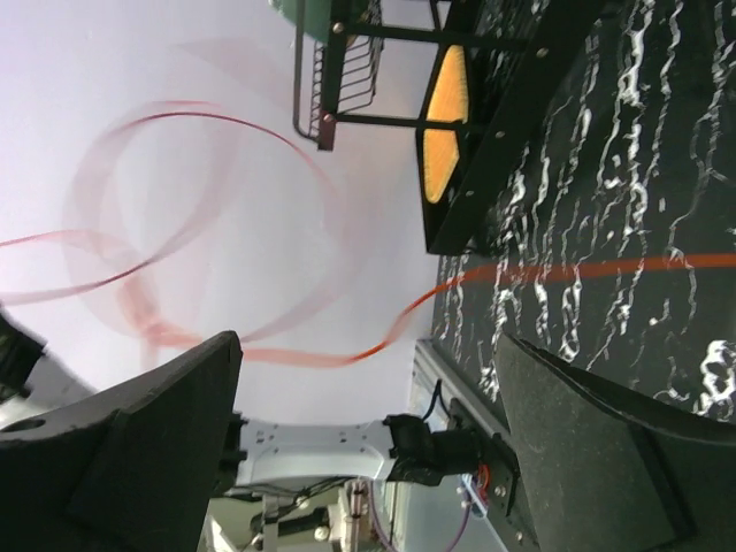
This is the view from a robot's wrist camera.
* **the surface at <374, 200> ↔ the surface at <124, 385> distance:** 76.9 centimetres.
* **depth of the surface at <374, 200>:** 84.3 centimetres.
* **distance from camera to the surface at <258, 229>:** 81.2 centimetres.
